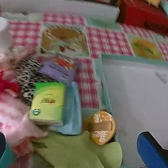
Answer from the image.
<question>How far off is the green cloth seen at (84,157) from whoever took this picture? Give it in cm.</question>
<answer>It's 19.8 centimetres away.</answer>
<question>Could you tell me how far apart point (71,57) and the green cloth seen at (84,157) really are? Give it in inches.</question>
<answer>I'd say 8.5 inches.</answer>
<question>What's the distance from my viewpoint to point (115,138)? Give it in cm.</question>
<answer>Around 22.7 centimetres.</answer>
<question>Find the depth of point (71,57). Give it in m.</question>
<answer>I'd estimate 0.341 metres.</answer>
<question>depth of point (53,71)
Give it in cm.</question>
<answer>Its depth is about 26.3 centimetres.</answer>
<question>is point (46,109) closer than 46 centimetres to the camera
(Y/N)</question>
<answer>Y</answer>
